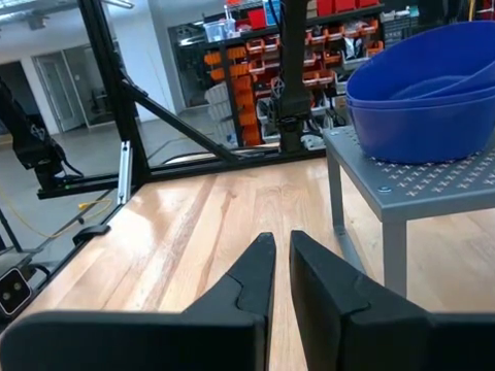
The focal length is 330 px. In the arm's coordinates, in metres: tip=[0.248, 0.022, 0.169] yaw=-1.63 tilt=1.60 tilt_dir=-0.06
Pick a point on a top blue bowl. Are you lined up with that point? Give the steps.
Top blue bowl: pixel (430, 57)
Spot straight below the gripper: below the picture
Offset right in the picture ~ 0.161 m
Offset up in the picture ~ 0.215 m
Picture right, in the arm's axes = (cos(yaw), sin(yaw)) = (cos(-1.63), sin(-1.63)) = (-0.059, -0.998)
Picture up, in the arm's axes = (-sin(yaw), cos(yaw)) = (0.998, -0.059)
Move = offset right * picture right + offset up * picture up = 0.161 * (-0.059, -0.998) + 0.215 * (0.998, -0.059) = (0.205, -0.173) m
New position = tip + move = (0.248, 0.022) + (0.205, -0.173) = (0.453, -0.151) m
Distance to move = sqrt(0.205**2 + (-0.173)**2) = 0.268 m
Lined up (within 0.02 m)? 0.268 >= 0.02, so no
